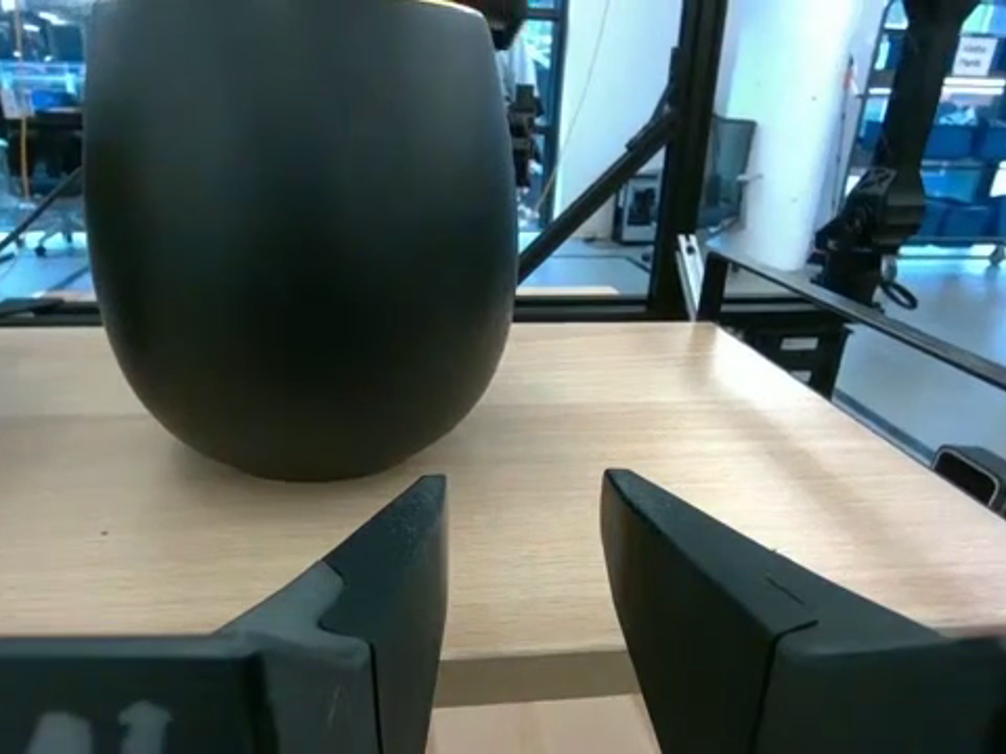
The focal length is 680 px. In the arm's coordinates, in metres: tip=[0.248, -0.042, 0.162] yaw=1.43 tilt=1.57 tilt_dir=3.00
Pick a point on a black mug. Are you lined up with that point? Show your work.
Black mug: at (302, 233)
Spot straight below the gripper: (508, 681)
Gap right in the image: about -0.043 m
Gap up in the image: about 0.041 m
Image right, in the arm's axes = (cos(yaw), sin(yaw)) = (cos(1.43), sin(1.43)) = (0.140, 0.990)
Image up, in the arm's axes = (-sin(yaw), cos(yaw)) = (-0.990, 0.140)
Move = gap right * image right + gap up * image up = -0.043 * (0.140, 0.990) + 0.041 * (-0.990, 0.140) = (-0.047, -0.037) m
Goal = tip + move = (0.248, -0.042) + (-0.047, -0.037) = (0.201, -0.079) m
Length of the move = sqrt((-0.047)^2 + (-0.037)^2) = 0.060 m
Lined up (within 0.02 m)? 0.060 >= 0.02, so no
